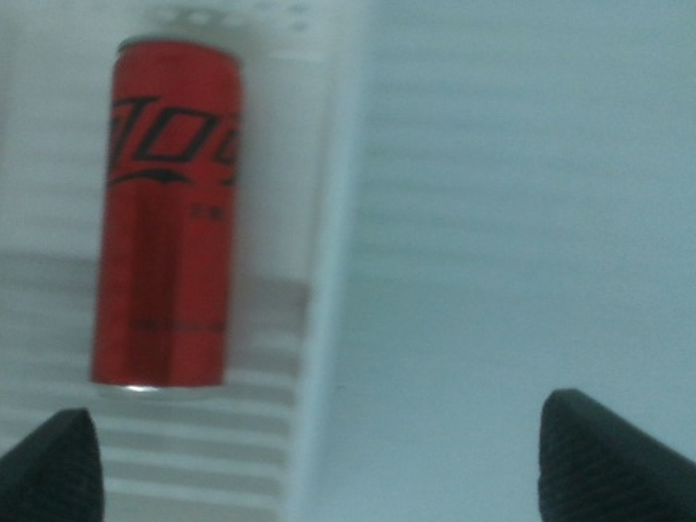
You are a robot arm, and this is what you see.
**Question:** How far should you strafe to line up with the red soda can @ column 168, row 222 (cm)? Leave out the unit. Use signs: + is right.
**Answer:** -5.8

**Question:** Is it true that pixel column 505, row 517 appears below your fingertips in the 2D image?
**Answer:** yes

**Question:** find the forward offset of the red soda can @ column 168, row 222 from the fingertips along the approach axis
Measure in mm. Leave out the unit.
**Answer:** 170

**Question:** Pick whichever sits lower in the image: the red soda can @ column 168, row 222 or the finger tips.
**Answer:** the finger tips

